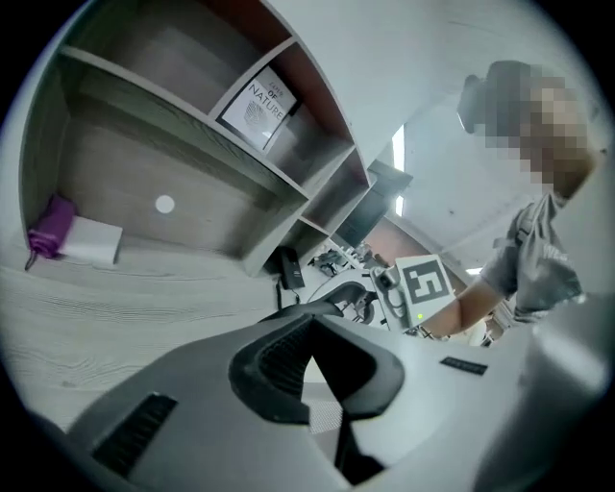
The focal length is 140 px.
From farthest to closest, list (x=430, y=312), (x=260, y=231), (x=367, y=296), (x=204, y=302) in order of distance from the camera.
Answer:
(x=260, y=231) > (x=204, y=302) > (x=367, y=296) > (x=430, y=312)

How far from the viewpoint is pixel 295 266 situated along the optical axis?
2.159 feet

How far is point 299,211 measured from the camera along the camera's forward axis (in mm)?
426

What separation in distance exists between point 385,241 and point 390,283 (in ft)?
16.97

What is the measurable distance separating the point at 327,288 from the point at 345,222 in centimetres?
94.8

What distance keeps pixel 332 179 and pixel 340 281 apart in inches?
20.39

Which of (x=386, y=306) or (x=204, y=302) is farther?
(x=204, y=302)

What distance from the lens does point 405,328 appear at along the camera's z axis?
15.1cm

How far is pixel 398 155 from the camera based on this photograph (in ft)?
5.61

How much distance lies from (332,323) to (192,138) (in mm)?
412

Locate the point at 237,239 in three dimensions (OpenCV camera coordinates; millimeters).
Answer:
(-262, -20, 502)

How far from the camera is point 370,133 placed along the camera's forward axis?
0.53 metres

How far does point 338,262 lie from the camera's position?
11.595 ft

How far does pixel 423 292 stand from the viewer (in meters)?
0.15

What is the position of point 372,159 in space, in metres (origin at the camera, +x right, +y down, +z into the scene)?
(0.339, -0.462, 0.673)

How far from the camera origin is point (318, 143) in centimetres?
43.1

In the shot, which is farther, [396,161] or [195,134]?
[396,161]

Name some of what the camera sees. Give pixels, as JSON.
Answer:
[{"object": "shelves", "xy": [193, 107]}]
